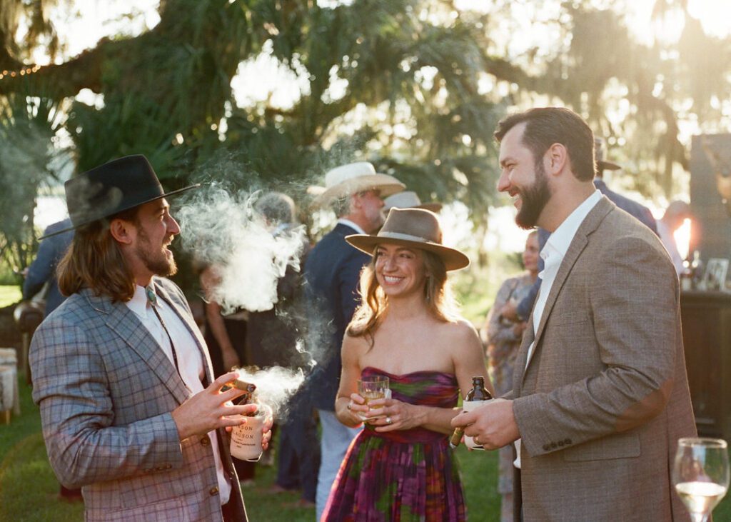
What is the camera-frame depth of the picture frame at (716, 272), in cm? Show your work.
Edge pixels: (716, 258), (716, 290)
Actual span parallel to the image plane ≈ 35.1 cm
Span in the image = 290 - 258 = 32 px
Focal length ≈ 830 px
Depth = focal length · actual span / span in the image = 830 · 35.1 / 32 = 910.4 cm
